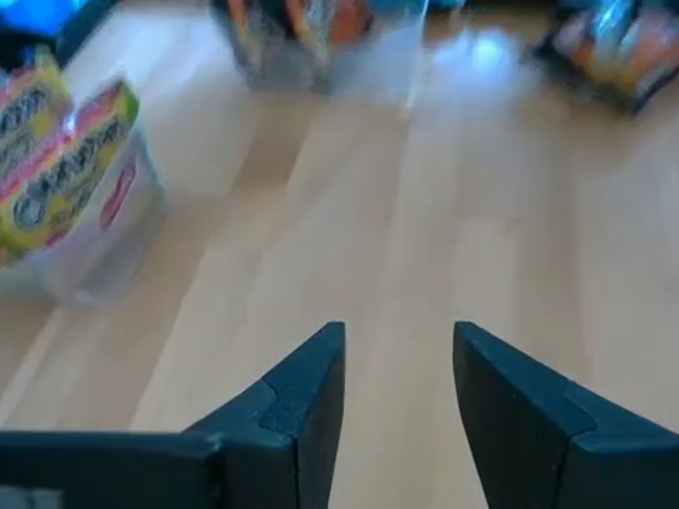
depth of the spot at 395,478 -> around 26.7 cm
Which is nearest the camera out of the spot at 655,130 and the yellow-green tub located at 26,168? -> the yellow-green tub located at 26,168
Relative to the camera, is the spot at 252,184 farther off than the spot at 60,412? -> yes
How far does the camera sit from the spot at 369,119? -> around 43.8 cm
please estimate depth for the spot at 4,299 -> around 34.8 cm
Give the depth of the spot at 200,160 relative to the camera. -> around 41.9 cm
